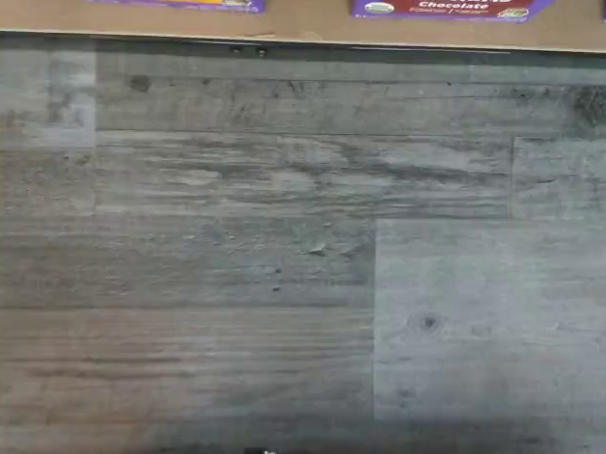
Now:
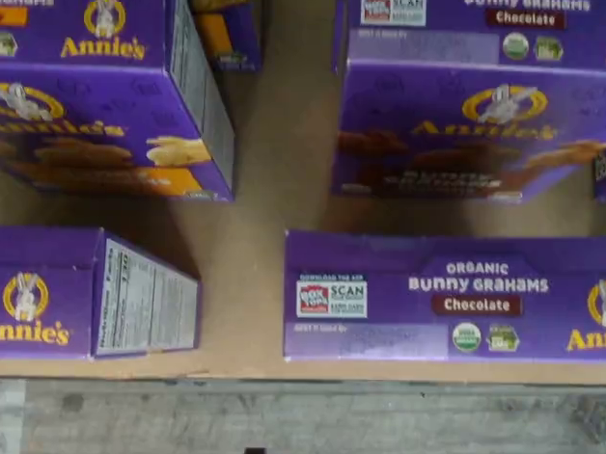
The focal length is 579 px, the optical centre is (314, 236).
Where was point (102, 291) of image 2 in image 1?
out of view
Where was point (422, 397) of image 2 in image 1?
[448, 86]
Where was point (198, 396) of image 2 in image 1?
[252, 82]
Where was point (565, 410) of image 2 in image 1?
[570, 98]
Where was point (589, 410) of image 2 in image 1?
[589, 98]
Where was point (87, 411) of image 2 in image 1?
[154, 91]
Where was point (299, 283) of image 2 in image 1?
out of view
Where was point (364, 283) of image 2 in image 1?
out of view
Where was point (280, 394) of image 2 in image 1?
[325, 82]
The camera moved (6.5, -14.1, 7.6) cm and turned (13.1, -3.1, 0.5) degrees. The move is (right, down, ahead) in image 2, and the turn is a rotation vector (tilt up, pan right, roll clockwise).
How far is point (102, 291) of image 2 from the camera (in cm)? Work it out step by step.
In image 1: out of view, so can't triangulate
Depth by eye ≈ 20.9 cm
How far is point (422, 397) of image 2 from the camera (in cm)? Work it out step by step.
In image 1: (448, 86)
Lens distortion: small
Without the rotation = (448, 86) rotated by (-13.1, 3.1, -0.5) degrees = (476, 219)
Parallax in y = 219 − 397 = -178 px
Pixels from centre = 219 − 236 = -17 px
Depth = (focal length × move down − pixels from centre × move ahead) / parallax = (579 × (-14.1) − (-17) × 7.6) / (-178) = (-8163.9 − (-129.2)) / (-178) = -8034.7 / (-178) = 45.1 cm
